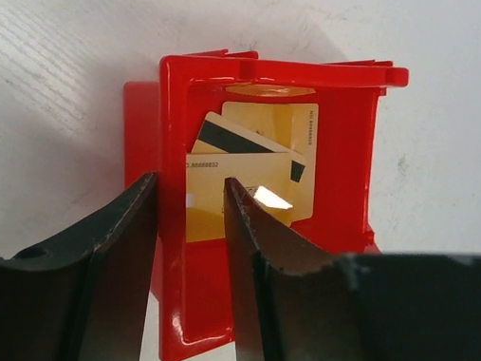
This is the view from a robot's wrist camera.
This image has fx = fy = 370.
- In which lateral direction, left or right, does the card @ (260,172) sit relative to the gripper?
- right
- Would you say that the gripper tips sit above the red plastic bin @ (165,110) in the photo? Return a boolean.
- false
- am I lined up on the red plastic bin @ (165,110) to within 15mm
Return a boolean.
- false
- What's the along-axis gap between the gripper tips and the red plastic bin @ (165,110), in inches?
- 0.5in
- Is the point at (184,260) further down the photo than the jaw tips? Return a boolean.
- true
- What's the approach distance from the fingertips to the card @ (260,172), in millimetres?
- 58mm
